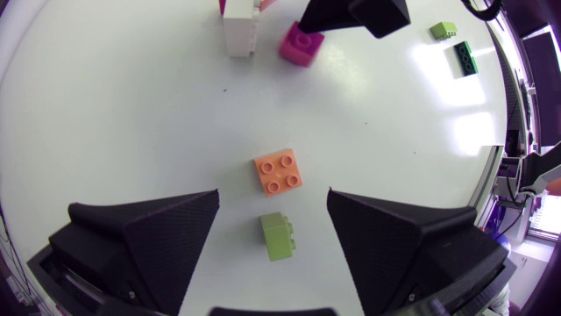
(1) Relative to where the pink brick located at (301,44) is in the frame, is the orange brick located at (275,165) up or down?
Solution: Down.
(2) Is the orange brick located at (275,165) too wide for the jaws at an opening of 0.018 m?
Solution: Yes.
